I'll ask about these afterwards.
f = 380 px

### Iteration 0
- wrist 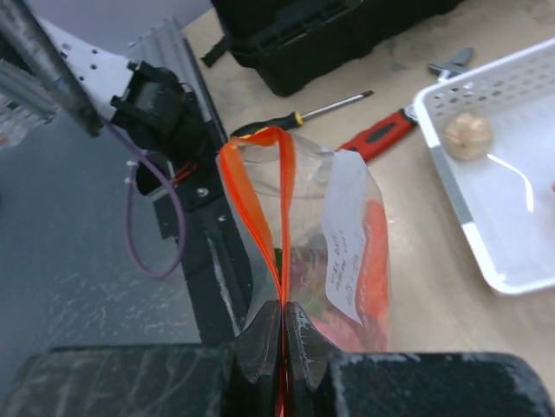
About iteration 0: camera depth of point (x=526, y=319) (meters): 0.342
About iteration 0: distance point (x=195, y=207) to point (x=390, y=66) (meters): 0.323

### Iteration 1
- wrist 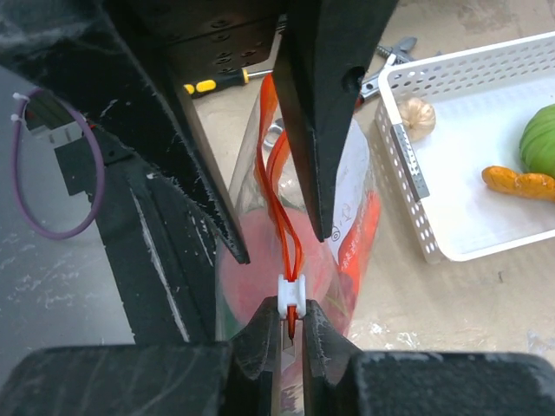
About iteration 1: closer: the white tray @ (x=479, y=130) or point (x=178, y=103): point (x=178, y=103)
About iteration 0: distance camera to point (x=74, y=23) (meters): 0.655
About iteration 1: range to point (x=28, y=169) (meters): 0.456
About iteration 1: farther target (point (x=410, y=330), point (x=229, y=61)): point (x=410, y=330)
